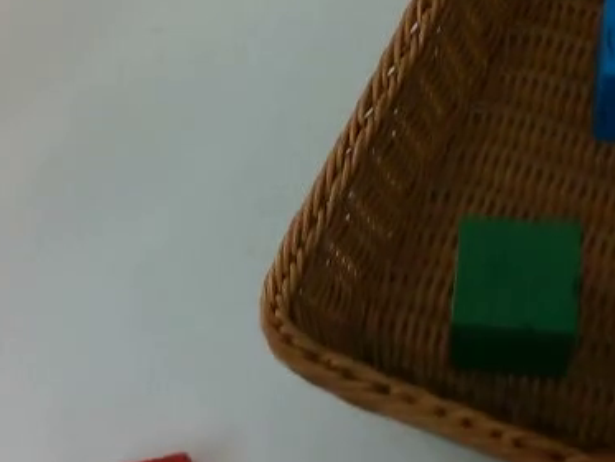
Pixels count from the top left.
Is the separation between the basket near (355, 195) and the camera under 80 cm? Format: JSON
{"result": true}
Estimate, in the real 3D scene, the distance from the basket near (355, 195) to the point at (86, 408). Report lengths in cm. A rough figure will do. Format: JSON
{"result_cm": 16}
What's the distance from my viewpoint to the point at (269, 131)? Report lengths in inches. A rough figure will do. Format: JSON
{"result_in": 21}
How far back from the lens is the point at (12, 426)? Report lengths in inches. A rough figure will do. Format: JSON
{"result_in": 18}
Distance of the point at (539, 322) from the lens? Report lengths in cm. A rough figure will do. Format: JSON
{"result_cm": 38}
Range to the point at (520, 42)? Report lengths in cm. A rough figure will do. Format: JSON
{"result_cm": 51}
